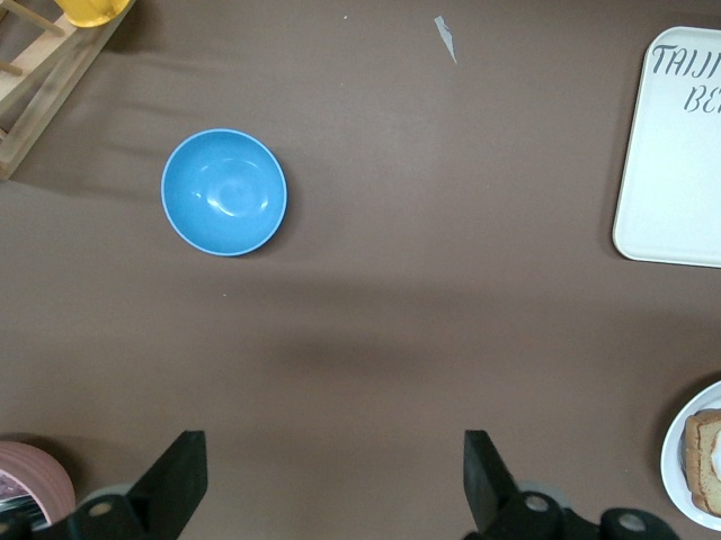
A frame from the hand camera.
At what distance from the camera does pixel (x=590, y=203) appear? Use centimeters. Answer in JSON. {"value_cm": 52.6}
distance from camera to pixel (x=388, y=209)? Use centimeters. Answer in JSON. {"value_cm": 52.4}
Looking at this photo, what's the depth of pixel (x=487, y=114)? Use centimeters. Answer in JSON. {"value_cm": 50.7}
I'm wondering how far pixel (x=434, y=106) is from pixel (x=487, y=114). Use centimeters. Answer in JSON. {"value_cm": 6.3}
